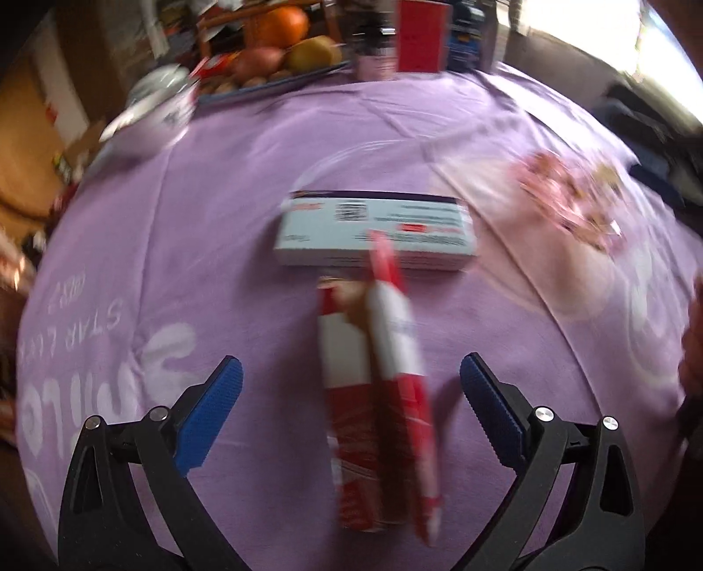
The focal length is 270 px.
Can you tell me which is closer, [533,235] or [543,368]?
[543,368]

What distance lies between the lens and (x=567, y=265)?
0.468 ft

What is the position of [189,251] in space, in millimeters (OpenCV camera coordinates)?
(-110, -20, 159)

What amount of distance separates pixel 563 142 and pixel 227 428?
1.445 ft

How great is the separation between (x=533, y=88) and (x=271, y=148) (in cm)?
54.9

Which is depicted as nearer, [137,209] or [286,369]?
[286,369]

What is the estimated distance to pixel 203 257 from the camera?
155 millimetres

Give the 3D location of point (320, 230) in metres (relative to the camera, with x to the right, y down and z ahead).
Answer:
(-0.016, -0.026, 0.138)

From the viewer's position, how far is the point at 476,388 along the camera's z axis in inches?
3.62

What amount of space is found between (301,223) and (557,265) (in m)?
0.17

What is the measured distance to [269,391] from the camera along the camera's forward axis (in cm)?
11.3

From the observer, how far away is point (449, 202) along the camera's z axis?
0.482 feet

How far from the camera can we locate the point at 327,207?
145 millimetres

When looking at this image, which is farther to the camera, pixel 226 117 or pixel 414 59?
pixel 414 59

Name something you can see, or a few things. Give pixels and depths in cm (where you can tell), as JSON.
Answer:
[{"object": "white box", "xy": [376, 231], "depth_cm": 13.6}, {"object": "crumpled pink printed plastic bag", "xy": [571, 202]}, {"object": "purple tablecloth", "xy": [175, 246], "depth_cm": 16.2}]

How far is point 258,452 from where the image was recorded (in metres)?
0.10

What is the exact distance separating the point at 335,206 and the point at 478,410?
0.402 ft

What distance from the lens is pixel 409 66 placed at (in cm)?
33.8
